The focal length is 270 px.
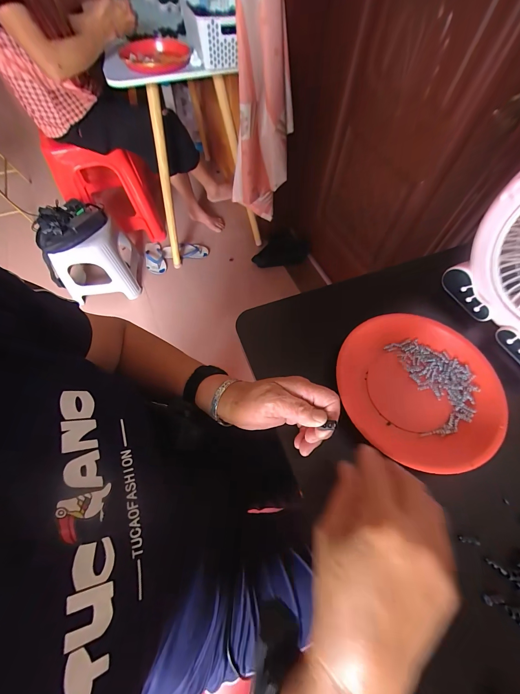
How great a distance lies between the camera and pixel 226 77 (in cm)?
85.0

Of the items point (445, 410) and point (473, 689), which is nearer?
point (473, 689)

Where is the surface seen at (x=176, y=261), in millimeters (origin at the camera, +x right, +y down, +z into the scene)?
(-424, -434, 1383)

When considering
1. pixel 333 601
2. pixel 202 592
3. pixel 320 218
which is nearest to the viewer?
pixel 333 601

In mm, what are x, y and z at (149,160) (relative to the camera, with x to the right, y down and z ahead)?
(-440, -744, 1085)

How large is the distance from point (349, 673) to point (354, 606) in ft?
0.104

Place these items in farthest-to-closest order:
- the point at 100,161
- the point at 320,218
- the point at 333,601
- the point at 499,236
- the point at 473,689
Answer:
the point at 320,218 → the point at 100,161 → the point at 499,236 → the point at 473,689 → the point at 333,601

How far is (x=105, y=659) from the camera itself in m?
0.165

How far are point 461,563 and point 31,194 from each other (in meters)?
2.205

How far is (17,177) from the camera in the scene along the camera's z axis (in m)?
1.460

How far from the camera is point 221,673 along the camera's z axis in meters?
0.334

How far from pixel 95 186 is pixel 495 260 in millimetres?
1669

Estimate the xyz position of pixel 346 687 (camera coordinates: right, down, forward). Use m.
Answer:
(0.049, 0.193, 0.154)

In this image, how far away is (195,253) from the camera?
142.2 centimetres

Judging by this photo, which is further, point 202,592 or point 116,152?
point 116,152

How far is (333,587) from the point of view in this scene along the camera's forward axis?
17.5cm

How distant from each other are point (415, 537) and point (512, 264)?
0.362m

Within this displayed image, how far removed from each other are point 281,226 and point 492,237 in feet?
3.682

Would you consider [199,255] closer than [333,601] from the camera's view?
No

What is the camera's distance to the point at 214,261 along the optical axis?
1.444 metres

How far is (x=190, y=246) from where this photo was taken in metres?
1.409

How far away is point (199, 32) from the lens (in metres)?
0.745

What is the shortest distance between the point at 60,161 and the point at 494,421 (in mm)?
1622
